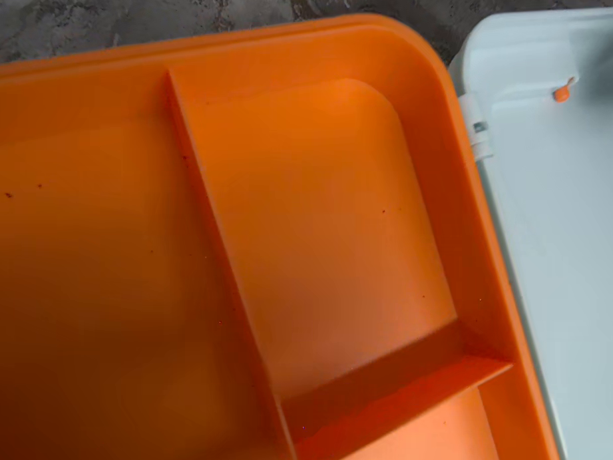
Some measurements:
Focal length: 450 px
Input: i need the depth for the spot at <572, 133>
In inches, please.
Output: approximately 7.4 inches
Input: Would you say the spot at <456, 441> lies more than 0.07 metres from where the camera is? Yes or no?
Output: yes
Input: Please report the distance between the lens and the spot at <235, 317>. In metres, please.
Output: approximately 0.136 metres
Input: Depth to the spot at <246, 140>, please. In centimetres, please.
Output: approximately 14.4 centimetres
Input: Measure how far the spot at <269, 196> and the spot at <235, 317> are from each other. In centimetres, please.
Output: approximately 3.7 centimetres
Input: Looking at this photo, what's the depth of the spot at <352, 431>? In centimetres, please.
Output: approximately 13.3 centimetres
